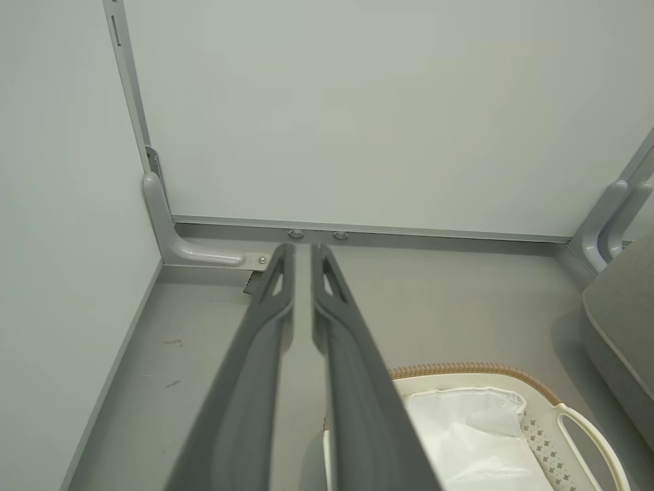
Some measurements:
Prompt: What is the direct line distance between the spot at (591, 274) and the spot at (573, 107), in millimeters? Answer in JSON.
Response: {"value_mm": 445}

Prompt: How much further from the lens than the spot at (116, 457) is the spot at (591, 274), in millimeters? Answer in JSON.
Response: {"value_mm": 425}

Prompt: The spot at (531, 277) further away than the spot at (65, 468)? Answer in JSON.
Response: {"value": true}

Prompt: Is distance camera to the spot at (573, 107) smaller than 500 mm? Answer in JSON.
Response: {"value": false}

